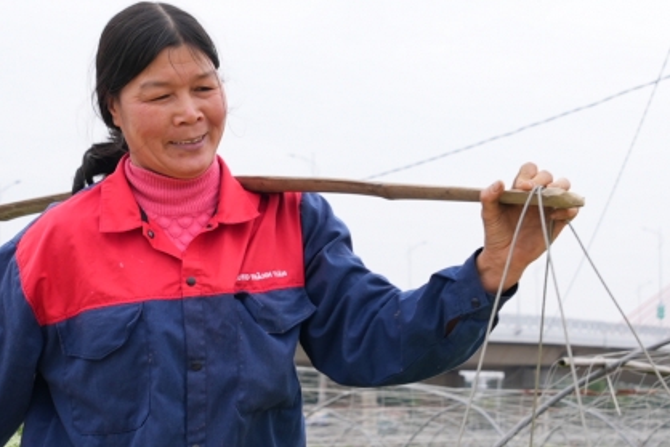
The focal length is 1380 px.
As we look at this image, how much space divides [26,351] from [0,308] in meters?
0.10

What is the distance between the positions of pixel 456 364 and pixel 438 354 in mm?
49

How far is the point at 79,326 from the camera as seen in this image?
8.83ft

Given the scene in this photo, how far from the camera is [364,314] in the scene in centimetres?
278

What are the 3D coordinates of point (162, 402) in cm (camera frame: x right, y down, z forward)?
(-33, 34, 261)

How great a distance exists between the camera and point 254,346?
106 inches

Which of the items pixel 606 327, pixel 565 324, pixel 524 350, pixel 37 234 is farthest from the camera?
pixel 524 350

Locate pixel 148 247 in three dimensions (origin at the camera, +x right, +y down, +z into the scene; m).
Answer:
(-0.37, 0.05, 2.74)

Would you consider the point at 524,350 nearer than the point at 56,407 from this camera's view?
No

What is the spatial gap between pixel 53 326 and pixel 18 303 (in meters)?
0.08

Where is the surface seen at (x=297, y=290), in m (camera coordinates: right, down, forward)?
(-0.08, 0.14, 2.85)

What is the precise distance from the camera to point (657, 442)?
15.2 m

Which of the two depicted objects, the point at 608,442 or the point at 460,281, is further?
the point at 608,442

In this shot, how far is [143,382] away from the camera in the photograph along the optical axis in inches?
104

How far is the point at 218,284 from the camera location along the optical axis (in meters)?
2.72

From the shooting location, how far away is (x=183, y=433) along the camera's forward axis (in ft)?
8.58

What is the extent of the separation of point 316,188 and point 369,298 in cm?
25

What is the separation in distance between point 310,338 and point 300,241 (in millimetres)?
206

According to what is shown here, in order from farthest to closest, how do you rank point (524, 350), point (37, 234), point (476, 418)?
point (524, 350) > point (476, 418) > point (37, 234)

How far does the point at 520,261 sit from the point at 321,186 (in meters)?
0.43

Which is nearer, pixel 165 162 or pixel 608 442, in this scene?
pixel 165 162

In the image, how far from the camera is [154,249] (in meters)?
2.73

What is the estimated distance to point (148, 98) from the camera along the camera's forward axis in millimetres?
2736
